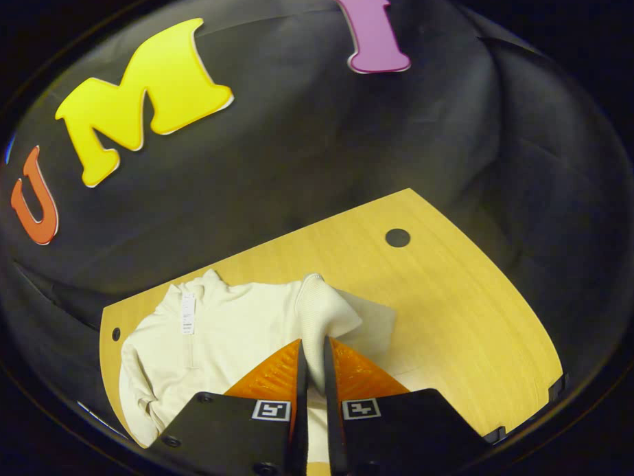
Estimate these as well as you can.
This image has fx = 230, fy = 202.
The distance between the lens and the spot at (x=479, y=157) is 52.2 cm.
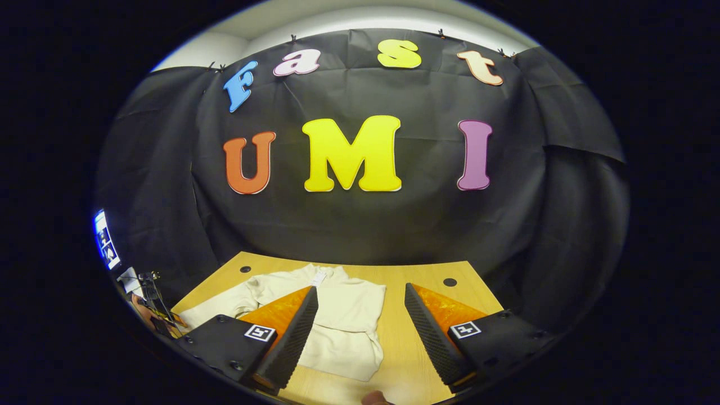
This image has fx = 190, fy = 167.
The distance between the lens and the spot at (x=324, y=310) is 46.8 cm.
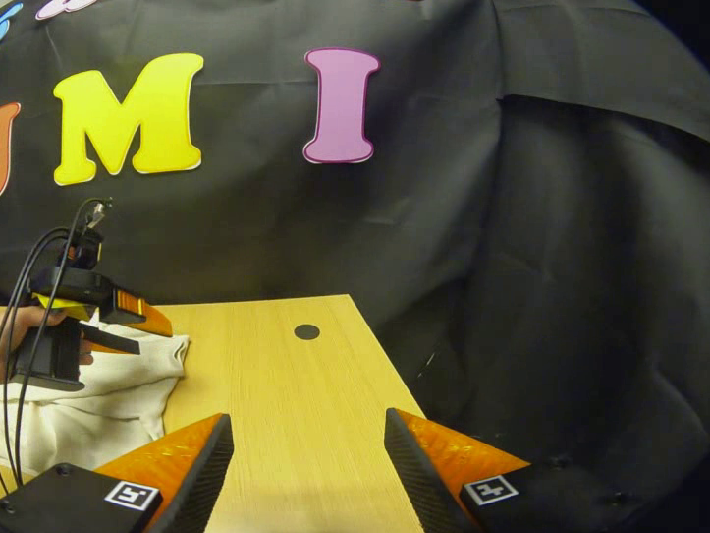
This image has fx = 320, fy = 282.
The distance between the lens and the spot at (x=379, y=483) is 33.0 cm.
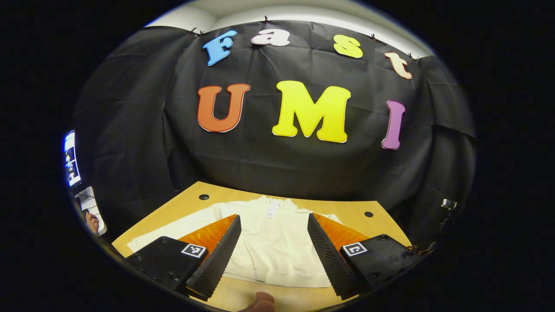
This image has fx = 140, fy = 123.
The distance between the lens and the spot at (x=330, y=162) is 60.9 cm.
